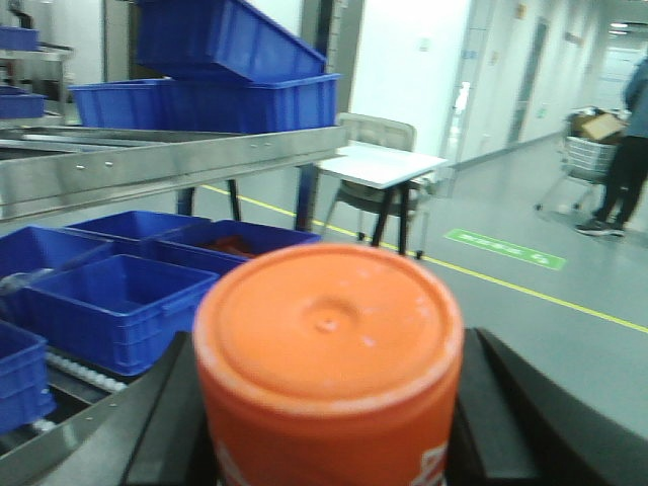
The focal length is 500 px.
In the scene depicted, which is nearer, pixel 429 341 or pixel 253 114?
pixel 429 341

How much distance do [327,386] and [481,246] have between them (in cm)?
519.0

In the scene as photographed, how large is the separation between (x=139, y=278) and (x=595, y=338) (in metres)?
3.21

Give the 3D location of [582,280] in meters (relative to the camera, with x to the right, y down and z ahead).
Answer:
(2.272, 0.488, 4.432)

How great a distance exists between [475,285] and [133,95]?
334.7 cm

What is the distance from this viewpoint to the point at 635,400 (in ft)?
9.42

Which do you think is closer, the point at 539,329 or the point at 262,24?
the point at 262,24

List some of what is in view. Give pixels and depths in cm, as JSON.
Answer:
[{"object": "rail", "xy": [153, 163], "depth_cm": 94.3}, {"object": "orange capacitor", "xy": [329, 349], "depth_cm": 7.8}]

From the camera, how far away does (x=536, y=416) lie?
79mm

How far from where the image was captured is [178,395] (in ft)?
0.29

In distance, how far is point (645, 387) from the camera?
299.7cm

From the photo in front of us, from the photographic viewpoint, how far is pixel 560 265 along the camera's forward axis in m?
4.75

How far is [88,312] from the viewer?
1.18 metres

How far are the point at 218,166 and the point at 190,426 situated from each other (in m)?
1.03

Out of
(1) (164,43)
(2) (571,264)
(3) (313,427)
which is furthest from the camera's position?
(2) (571,264)

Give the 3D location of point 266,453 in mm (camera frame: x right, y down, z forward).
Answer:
(-8, 31, 69)

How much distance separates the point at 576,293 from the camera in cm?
418.9

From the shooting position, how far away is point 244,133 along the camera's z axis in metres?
1.34
